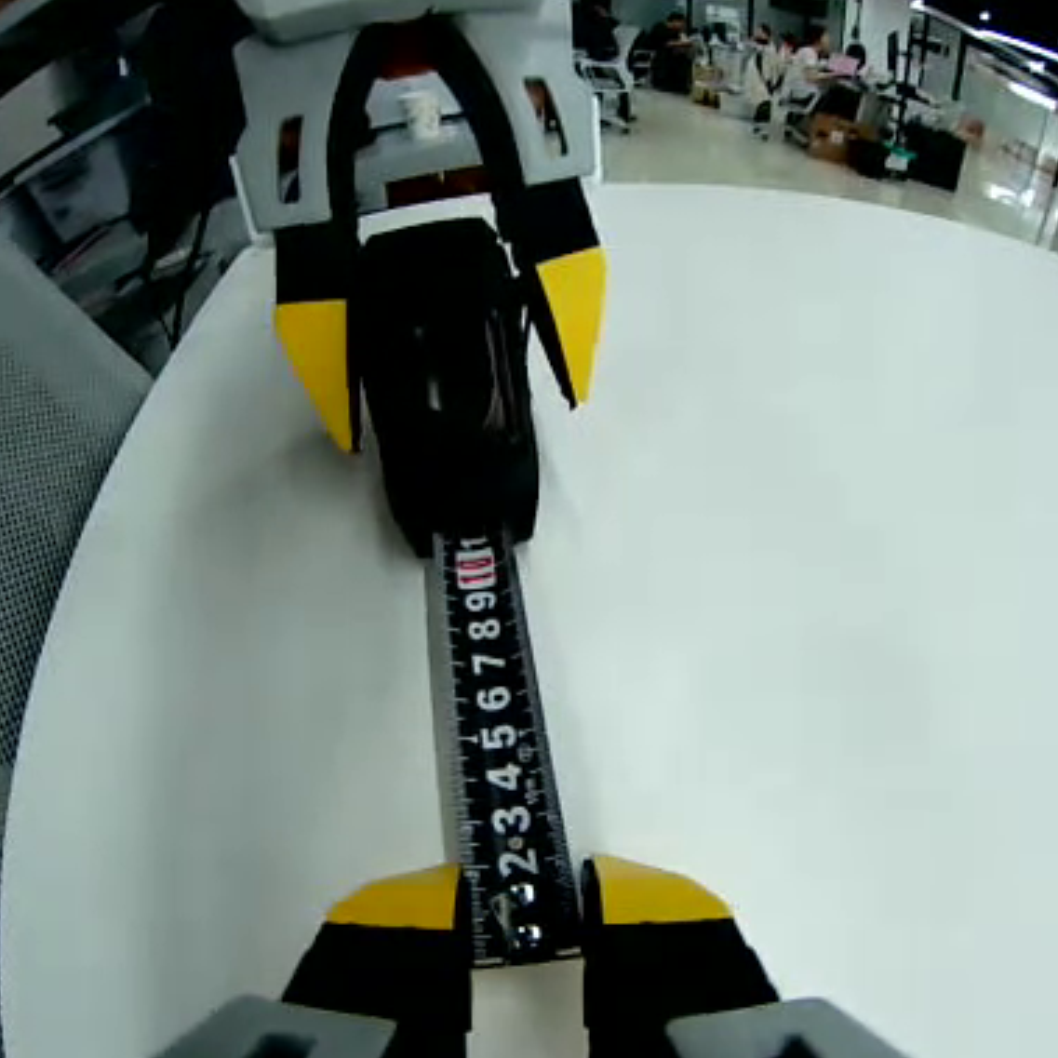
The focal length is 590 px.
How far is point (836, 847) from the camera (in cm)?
12.6
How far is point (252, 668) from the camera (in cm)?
16.5
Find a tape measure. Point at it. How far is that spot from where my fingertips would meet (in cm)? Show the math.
Where the fingertips would meet: at (556, 858), depth ≈ 12.5 cm
Tape measure: at (506, 819), depth ≈ 12.0 cm
Ahead = object depth - fingertip depth = 12.0 - 12.5 = -0.5 cm
Right of the fingertips ≈ -1.1 cm
Down from the fingertips ≈ -1.2 cm
Straight-line distance = √(ahead² + right² + down²) = √((-0.5)² + (-1.1)² + (-1.2)²) = 1.7 cm
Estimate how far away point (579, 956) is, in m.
0.105
